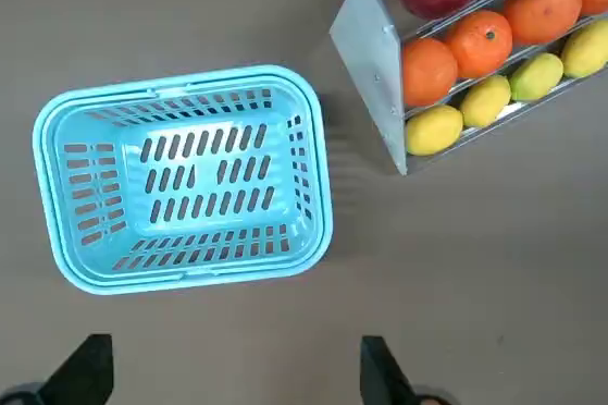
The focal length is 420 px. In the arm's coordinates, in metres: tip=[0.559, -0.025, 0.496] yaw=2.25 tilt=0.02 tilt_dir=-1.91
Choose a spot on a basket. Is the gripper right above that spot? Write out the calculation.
Basket: at (185, 84)
Going straight down, the gripper lands at: (266, 204)
Gap right in the picture ~ -0.083 m
Gap up in the picture ~ 0.149 m
Picture right, in the arm's axes = (cos(yaw), sin(yaw)) = (cos(2.25), sin(2.25)) = (-0.628, 0.778)
Picture up, in the arm's axes = (-sin(yaw), cos(yaw)) = (-0.778, -0.628)
Move = gap right * picture right + gap up * picture up = -0.083 * (-0.628, 0.778) + 0.149 * (-0.778, -0.628) = (-0.064, -0.158) m
New position = tip + move = (0.559, -0.025) + (-0.064, -0.158) = (0.495, -0.183) m
Distance to move = sqrt((-0.064)**2 + (-0.158)**2) = 0.170 m
Lined up (within 0.02 m)? 0.170 >= 0.02, so no
